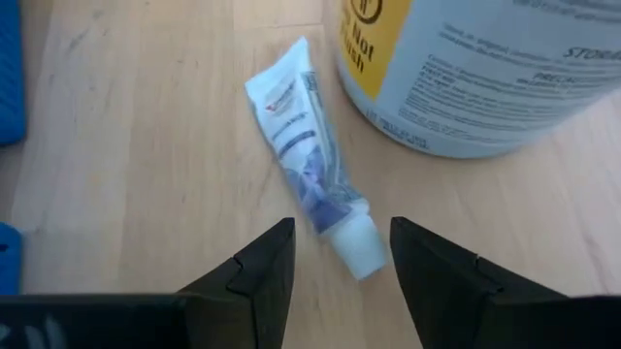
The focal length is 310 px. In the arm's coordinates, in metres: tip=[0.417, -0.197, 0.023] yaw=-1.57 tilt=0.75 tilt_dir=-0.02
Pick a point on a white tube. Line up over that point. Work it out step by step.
White tube: at (312, 169)
Going straight down, the gripper lands at: (340, 233)
Error right in the picture ≈ -0.010 m
Error up in the picture ≈ 0.022 m
Picture right, in the arm's axes = (cos(yaw), sin(yaw)) = (cos(-1.57), sin(-1.57)) = (0.001, -1.000)
Picture up, in the arm's axes = (-sin(yaw), cos(yaw)) = (1.000, 0.001)
Move = error right × picture right + error up × picture up = -0.010 × (0.001, -1.000) + 0.022 × (1.000, 0.001) = (0.022, 0.010) m
Goal = tip + move = (0.417, -0.197) + (0.022, 0.010) = (0.439, -0.187) m
Distance to move = √(0.022² + 0.010²) = 0.024 m
Lined up already (within 0.02 m)? 0.024 ≥ 0.02, so no
